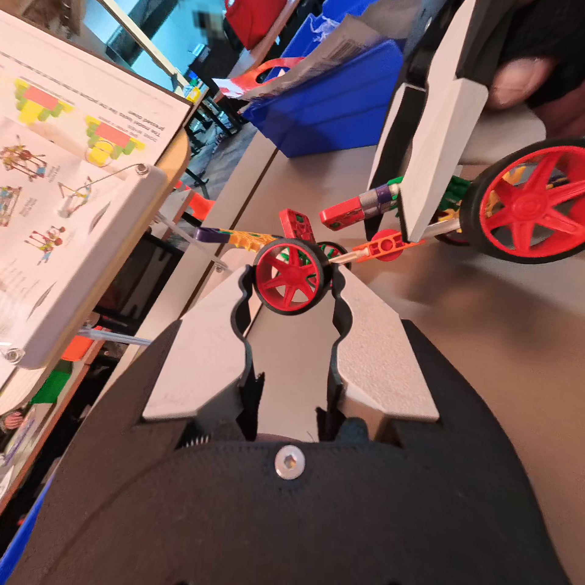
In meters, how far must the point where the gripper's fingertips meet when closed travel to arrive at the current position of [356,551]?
0.127

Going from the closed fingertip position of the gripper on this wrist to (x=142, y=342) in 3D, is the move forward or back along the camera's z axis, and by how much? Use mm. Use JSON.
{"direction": "forward", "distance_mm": 157}

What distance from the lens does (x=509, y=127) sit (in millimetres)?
112

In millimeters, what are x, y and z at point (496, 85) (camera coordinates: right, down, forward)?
(84, -85, 101)

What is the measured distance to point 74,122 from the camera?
252 mm

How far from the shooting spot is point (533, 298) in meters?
0.152

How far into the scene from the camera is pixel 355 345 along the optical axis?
81 mm

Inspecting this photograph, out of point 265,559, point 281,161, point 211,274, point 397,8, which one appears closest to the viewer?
point 265,559

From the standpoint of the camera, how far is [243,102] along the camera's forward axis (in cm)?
237.5

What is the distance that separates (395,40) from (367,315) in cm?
25.3

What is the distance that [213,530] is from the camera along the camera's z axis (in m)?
0.041

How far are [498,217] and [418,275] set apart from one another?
10.5 cm

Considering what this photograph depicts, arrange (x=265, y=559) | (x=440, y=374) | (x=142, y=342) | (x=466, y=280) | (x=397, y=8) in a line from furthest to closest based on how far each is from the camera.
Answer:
(x=142, y=342)
(x=397, y=8)
(x=466, y=280)
(x=440, y=374)
(x=265, y=559)

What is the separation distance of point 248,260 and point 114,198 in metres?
0.187

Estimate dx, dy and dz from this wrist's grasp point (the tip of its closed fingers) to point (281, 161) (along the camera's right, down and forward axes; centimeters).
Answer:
(-2.0, -23.7, 32.0)

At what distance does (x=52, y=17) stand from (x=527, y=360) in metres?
8.325

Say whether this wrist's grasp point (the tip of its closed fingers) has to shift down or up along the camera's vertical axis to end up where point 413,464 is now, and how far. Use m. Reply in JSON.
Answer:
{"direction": "down", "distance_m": 0.050}

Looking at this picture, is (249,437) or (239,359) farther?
(249,437)

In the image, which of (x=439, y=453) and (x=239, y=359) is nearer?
(x=439, y=453)

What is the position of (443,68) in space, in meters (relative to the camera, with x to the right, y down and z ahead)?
(0.067, -0.100, 0.109)

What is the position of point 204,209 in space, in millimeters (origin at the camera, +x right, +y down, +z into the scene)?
(-1141, -1086, 3197)

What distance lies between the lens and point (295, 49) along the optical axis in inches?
16.04

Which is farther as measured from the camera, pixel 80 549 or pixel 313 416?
pixel 313 416

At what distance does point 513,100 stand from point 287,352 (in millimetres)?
231

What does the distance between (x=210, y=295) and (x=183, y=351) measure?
0.033 metres

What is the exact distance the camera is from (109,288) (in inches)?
45.88

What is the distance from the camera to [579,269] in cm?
14.4
